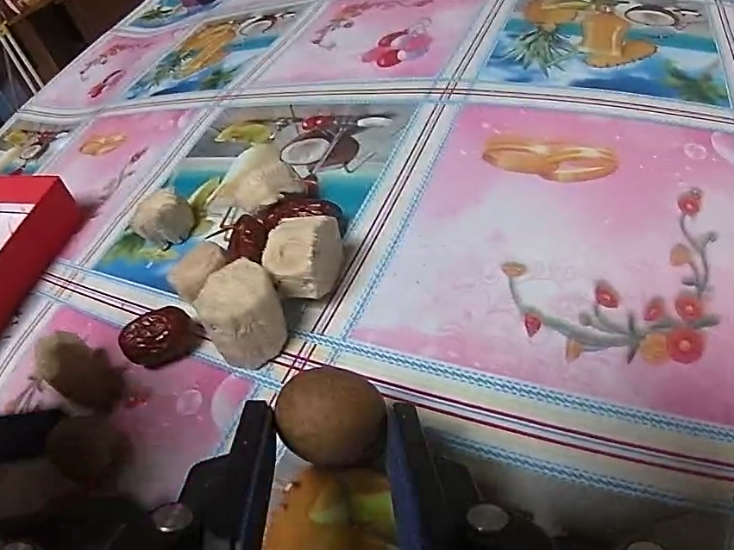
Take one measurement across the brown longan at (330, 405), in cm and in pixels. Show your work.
Actual size ≈ 2.4 cm
Endpoints: (330, 366), (330, 470)
Apparent size = 470 - 366 = 104 px
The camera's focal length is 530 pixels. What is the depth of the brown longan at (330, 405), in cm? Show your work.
Distance from the camera = focal length · actual size / apparent size = 530 · 2.4 / 104 = 12.2 cm
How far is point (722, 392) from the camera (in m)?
0.111
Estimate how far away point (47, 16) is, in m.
1.769
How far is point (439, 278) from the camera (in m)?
0.169
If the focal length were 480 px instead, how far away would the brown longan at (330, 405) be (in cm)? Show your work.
Distance from the camera = focal length · actual size / apparent size = 480 · 2.4 / 104 = 11.1 cm
